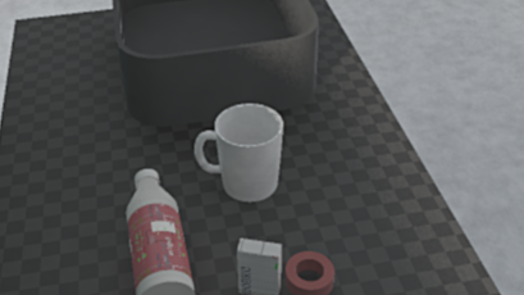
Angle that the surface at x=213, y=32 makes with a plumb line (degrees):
90
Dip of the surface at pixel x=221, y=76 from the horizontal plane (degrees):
90
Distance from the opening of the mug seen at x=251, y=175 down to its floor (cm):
9.5
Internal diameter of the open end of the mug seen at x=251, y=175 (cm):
7.9
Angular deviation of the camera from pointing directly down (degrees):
49
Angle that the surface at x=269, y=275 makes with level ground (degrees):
90
